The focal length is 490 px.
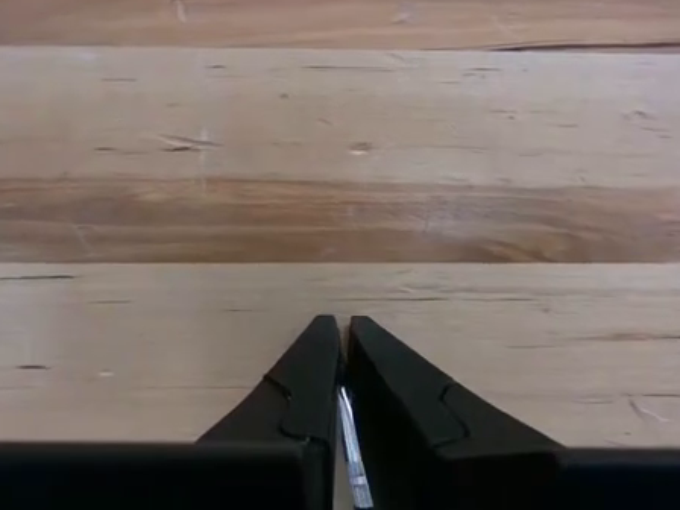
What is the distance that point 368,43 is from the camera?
9.3 cm

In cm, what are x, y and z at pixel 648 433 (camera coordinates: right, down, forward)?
(6.6, 3.8, 11.1)

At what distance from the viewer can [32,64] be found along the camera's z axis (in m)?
0.09

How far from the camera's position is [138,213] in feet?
0.30

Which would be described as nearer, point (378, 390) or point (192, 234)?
point (378, 390)

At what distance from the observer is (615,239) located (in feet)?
0.34

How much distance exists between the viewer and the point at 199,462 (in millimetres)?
34

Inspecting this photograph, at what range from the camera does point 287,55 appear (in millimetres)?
92

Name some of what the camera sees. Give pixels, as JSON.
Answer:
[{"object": "thin silvery brush", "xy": [351, 454]}]

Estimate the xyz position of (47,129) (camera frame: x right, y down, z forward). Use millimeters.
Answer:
(-57, -24, 90)

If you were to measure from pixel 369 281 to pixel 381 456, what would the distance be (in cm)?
3.7

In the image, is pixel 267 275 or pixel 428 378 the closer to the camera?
pixel 428 378

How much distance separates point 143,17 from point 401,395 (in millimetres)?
82

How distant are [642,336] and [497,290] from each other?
0.105ft

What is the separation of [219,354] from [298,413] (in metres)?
0.04

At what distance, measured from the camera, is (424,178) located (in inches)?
3.82

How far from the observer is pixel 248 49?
0.09 meters
